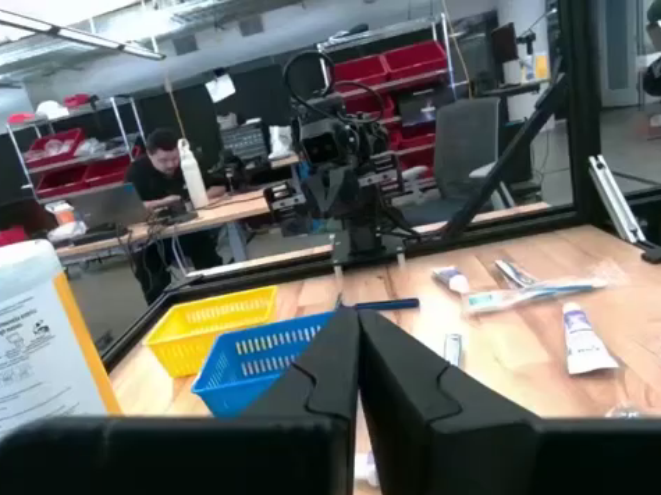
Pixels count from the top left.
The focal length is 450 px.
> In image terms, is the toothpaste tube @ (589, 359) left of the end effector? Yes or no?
no
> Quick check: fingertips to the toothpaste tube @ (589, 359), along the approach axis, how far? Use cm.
23.2 cm
